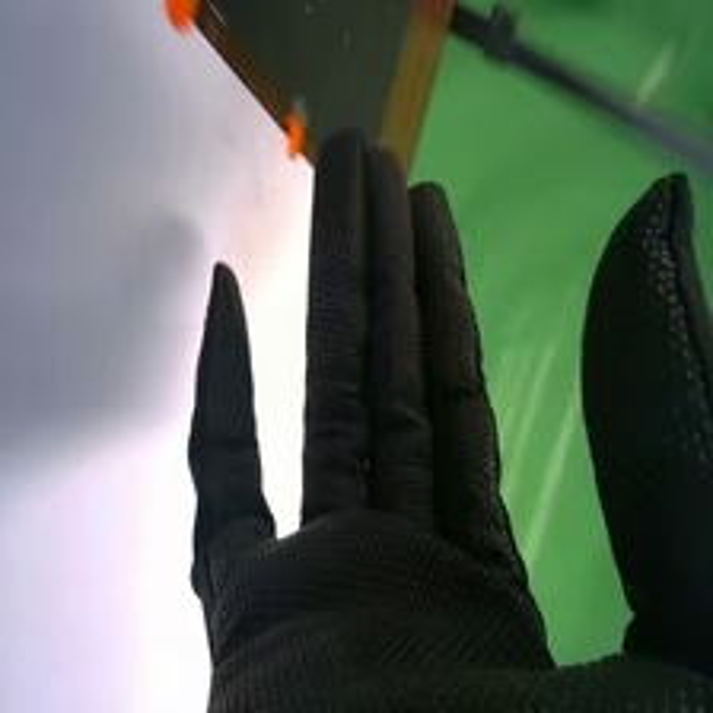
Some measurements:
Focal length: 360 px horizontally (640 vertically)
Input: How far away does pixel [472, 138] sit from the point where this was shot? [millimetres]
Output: 1151 millimetres
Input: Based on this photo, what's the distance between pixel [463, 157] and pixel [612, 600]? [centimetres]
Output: 92.5 centimetres
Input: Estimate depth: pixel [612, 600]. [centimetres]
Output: 113.1 centimetres
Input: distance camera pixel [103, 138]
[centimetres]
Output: 10.8 centimetres
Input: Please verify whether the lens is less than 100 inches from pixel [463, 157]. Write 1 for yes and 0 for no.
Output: 1
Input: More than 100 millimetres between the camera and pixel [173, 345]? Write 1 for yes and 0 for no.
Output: 1
